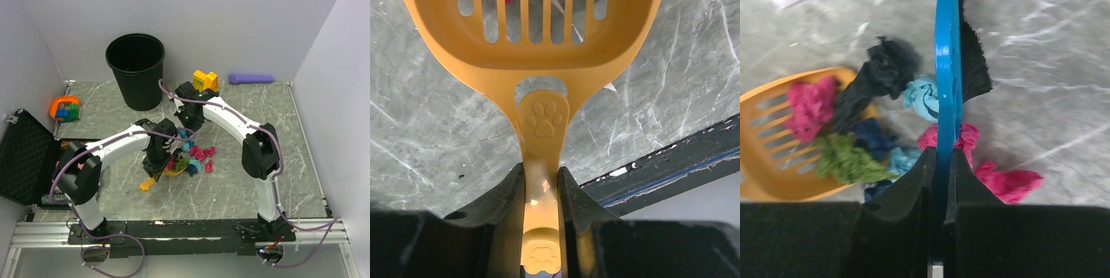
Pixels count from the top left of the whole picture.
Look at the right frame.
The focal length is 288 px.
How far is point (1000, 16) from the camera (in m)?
0.201
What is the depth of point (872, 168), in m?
0.236
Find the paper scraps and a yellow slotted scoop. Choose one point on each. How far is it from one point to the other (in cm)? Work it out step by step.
Paper scraps: at (869, 139), depth ≈ 23.4 cm
Yellow slotted scoop: at (749, 152), depth ≈ 21.8 cm
Offset in the image plane ≈ 8.8 cm
Depth offset = 23.4 - 21.8 = 1.6 cm
Total distance = sqrt(offset in the image plane^2 + depth offset^2) = sqrt(8.8^2 + 1.6^2) = 8.9 cm
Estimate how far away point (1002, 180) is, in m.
0.254
